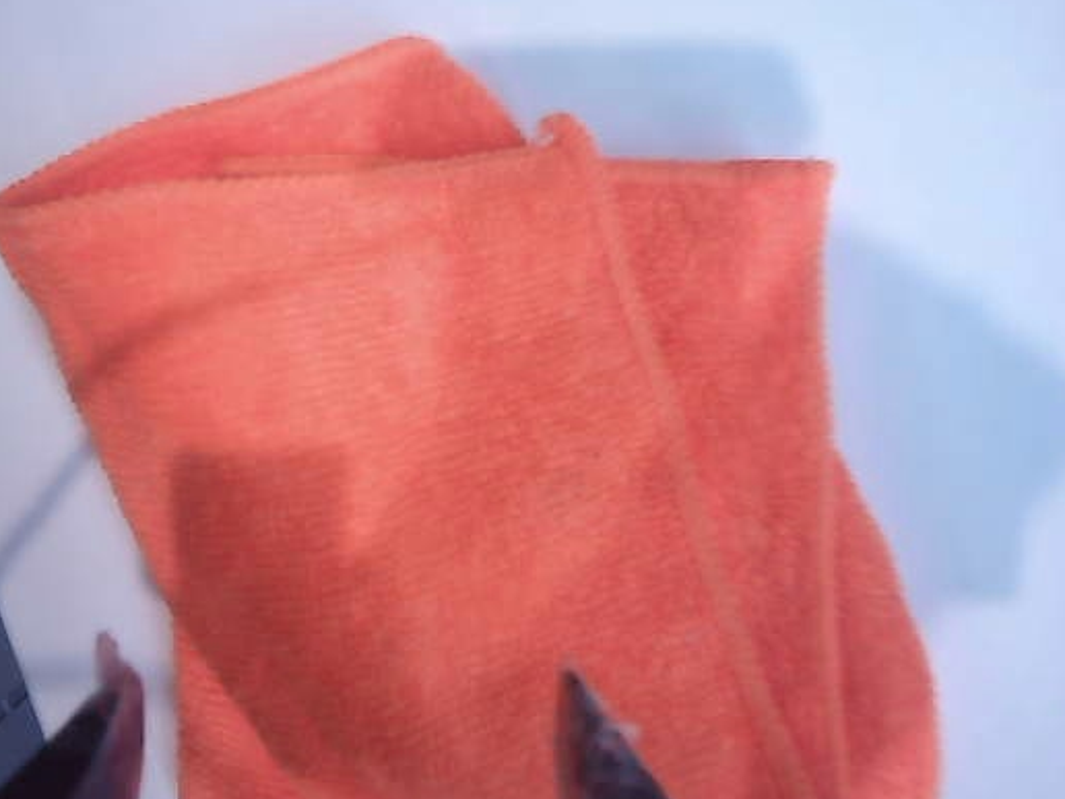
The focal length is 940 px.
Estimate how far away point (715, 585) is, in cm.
18.3
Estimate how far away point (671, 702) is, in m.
0.176
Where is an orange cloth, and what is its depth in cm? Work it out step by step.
Location: (440, 442)
Edge pixels: (135, 532), (825, 394)
Apparent size = sqrt((825 - 135)**2 + (532 - 394)**2) = 704 px
Actual size ~ 13.6 cm
Distance from the camera = focal length * actual size / apparent size = 940 * 13.6 / 704 = 18.2 cm
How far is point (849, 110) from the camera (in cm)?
20.2
